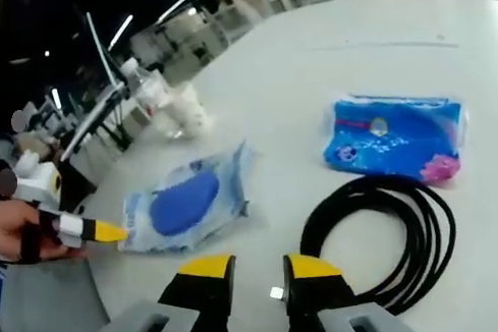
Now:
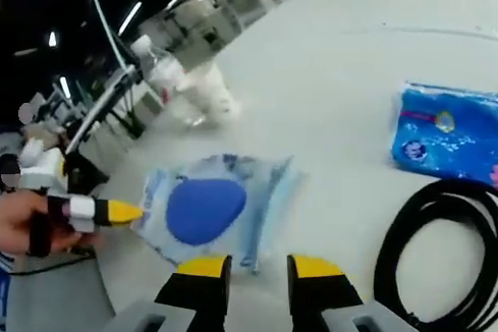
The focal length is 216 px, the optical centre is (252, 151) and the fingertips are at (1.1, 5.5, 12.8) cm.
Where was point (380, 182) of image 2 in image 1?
[316, 180]
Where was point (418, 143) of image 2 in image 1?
[349, 146]
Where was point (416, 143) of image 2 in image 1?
[348, 146]
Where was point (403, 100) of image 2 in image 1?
[336, 110]
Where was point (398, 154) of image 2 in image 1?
[331, 156]
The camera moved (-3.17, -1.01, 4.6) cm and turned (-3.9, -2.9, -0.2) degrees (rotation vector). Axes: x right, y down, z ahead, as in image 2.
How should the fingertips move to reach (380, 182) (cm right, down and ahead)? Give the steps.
In image 1: (316, 180)
Lens distortion: too large to triangulate
Depth by eye ≈ 14.3 cm
Right of the camera ≈ 9.8 cm
Down from the camera ≈ 2.4 cm
From the fingertips = (right, down, depth) − fingertips = (9.8, 2.4, 14.3) − (1.1, 5.5, 12.8) = (8.7, -3.1, 1.5) cm
Would closing now pinch that exact spot? no
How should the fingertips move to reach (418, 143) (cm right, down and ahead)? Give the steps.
In image 1: (349, 146)
Lens distortion: too large to triangulate
Depth by eye ≈ 13.5 cm
Right of the camera ≈ 13.2 cm
Down from the camera ≈ -0.7 cm
From the fingertips = (right, down, depth) − fingertips = (13.2, -0.7, 13.5) − (1.1, 5.5, 12.8) = (12.1, -6.2, 0.7) cm
Would closing now pinch that exact spot? no
